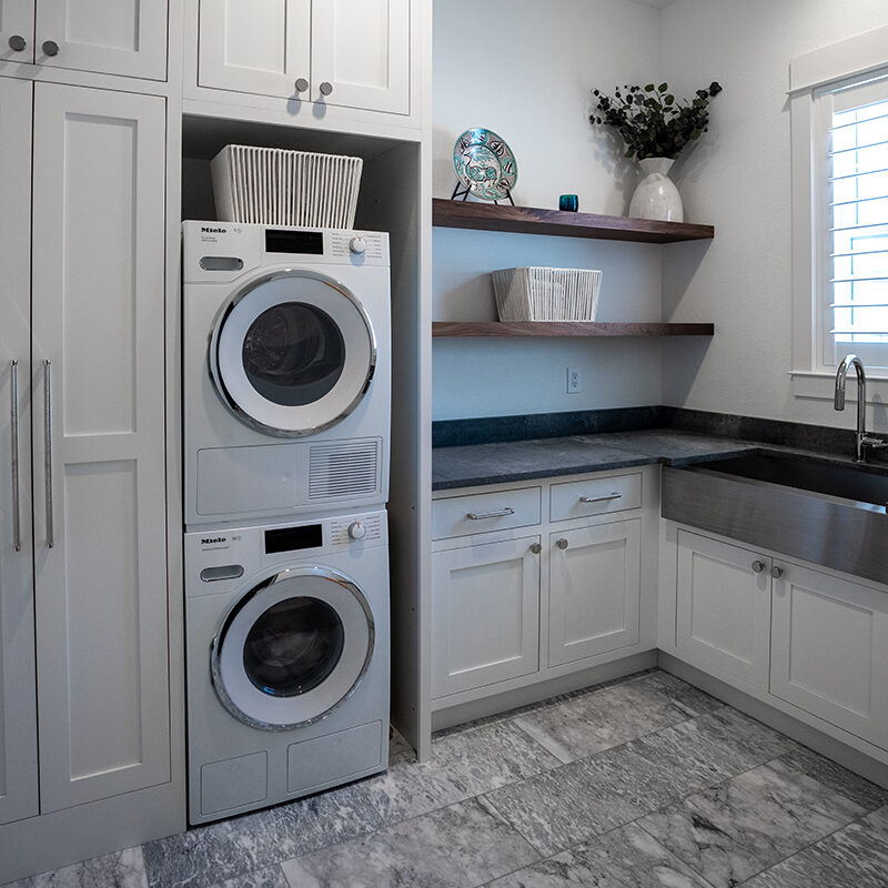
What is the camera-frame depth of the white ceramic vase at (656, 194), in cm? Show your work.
Edge pixels: (656, 157), (656, 221)
True size parallel to the image plane: about 25.6 cm
Size in pixels = 221 - 157 = 64 px
Focal length: about 790 px
Depth = focal length * true size / size in pixels = 790 * 25.6 / 64 = 316.0 cm
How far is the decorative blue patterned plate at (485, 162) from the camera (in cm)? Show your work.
Edge pixels: (485, 128), (485, 201)
True size parallel to the image plane: about 26.1 cm
Size in pixels = 201 - 128 = 73 px
Depth = focal length * true size / size in pixels = 790 * 26.1 / 73 = 282.5 cm
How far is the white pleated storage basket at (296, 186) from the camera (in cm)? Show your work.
Edge pixels: (211, 180), (359, 196)
True size parallel to the image plane: about 37.9 cm
Size in pixels = sqrt((359 - 211)^2 + (196 - 180)^2) = 149 px
Depth = focal length * true size / size in pixels = 790 * 37.9 / 149 = 200.9 cm
